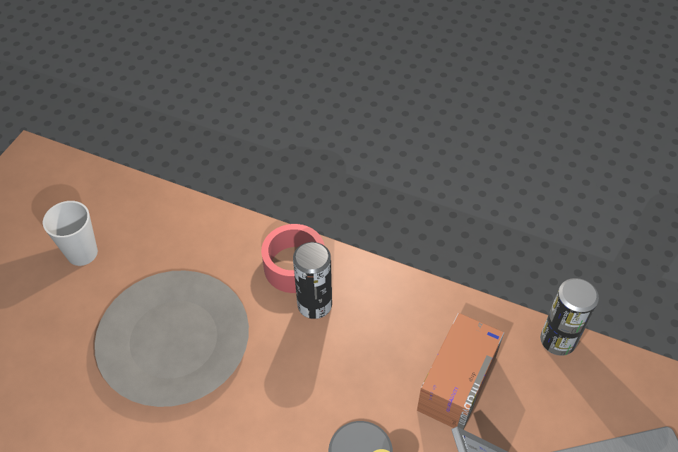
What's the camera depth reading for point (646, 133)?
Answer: about 2.64 meters
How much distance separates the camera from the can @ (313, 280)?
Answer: about 1.11 meters
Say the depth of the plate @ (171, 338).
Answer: about 1.18 meters
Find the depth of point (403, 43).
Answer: about 2.90 meters
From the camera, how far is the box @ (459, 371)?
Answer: about 1.07 meters
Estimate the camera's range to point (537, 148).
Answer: about 2.60 meters
